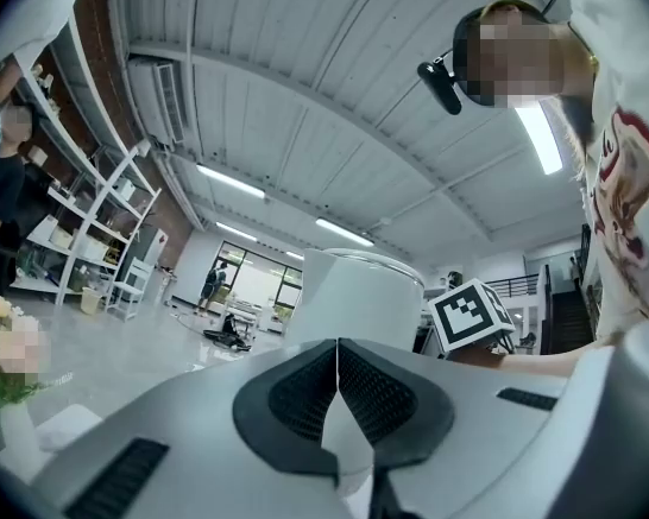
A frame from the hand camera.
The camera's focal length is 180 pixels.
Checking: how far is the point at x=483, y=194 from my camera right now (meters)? 1.84
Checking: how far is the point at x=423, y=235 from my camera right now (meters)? 3.24
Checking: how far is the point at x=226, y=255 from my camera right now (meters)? 5.17
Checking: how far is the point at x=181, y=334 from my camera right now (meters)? 2.53
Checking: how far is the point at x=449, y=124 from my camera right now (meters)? 1.27
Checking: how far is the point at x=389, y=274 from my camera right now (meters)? 0.17
